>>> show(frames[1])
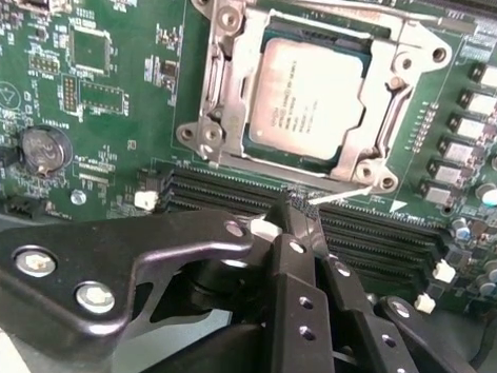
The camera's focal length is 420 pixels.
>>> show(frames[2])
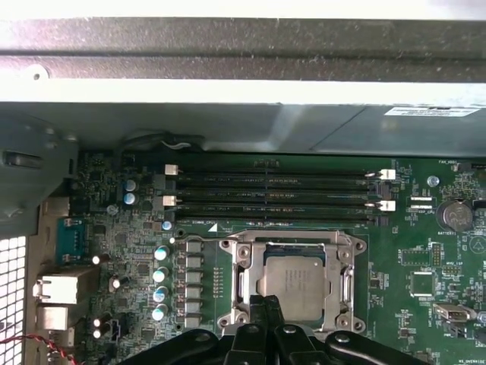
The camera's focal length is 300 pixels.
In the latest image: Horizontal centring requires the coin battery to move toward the left.
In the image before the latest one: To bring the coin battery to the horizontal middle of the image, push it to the right.
